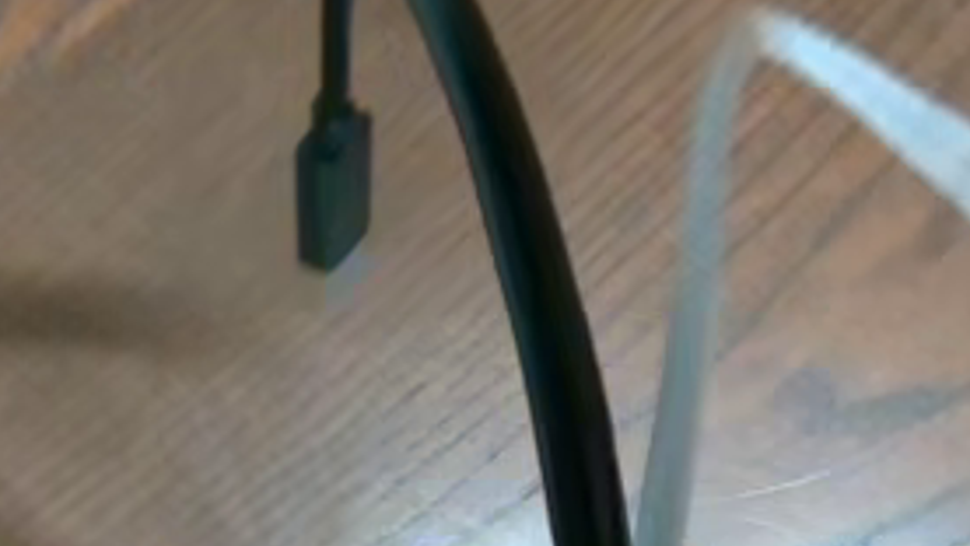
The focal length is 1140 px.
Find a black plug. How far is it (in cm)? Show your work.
Pixel: (337, 145)
Edges: (334, 113), (334, 267)
Span in the image = 267 - 113 = 154 px
Actual span ≈ 4.0 cm
Distance = focal length * actual span / span in the image = 1140 * 4.0 / 154 = 29.6 cm
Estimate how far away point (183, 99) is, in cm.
29.0
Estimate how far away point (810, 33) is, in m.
0.294
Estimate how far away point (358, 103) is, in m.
0.291
